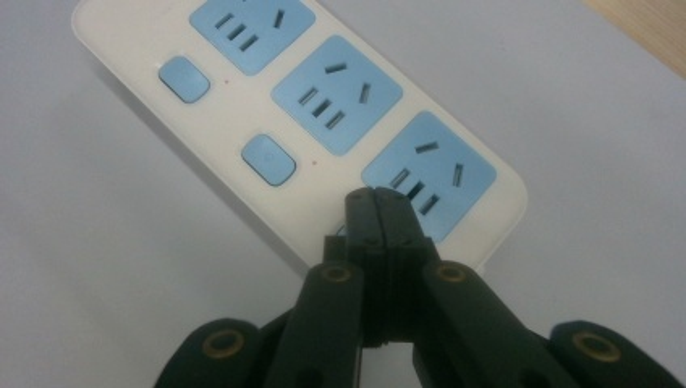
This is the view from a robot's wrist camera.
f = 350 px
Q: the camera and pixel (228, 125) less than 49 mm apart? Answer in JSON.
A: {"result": false}
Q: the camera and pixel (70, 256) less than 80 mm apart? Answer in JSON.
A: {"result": false}
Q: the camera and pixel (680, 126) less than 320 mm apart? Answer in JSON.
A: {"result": true}
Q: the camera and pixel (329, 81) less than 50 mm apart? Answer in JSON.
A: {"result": false}
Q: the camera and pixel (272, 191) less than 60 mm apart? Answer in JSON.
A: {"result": false}
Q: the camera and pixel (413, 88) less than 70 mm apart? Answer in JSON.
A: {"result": false}
